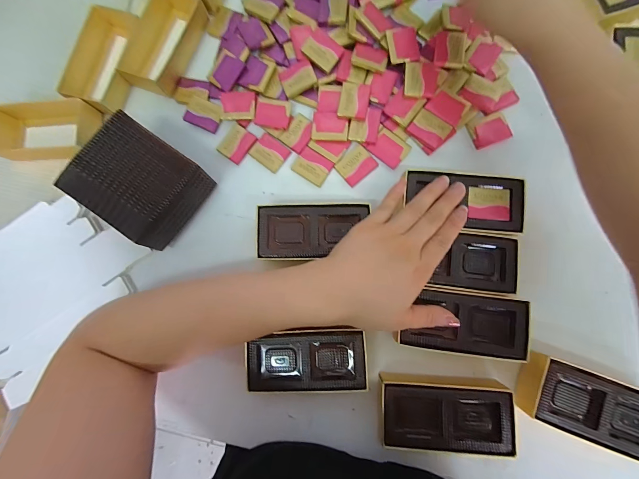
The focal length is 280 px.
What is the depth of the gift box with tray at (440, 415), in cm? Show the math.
Edge pixels: (381, 410), (515, 419)
Physical size ≈ 12.3 cm
Size in pixels = √((515 - 381)² + (419 - 410)²) = 134 px
Distance from the camera = focal length · physical size / size in pixels = 280 · 12.3 / 134 = 25.7 cm
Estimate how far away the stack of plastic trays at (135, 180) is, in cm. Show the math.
Edge pixels: (84, 144), (190, 220)
Physical size ≈ 13.6 cm
Size in pixels = √((190 - 84)² + (220 - 144)²) = 130 px
Distance from the camera = focal length · physical size / size in pixels = 280 · 13.6 / 130 = 29.3 cm
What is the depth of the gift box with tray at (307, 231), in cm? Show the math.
Edge pixels: (257, 214), (369, 214)
Physical size ≈ 11.5 cm
Size in pixels = 369 - 257 = 112 px
Distance from the camera = focal length · physical size / size in pixels = 280 · 11.5 / 112 = 28.8 cm
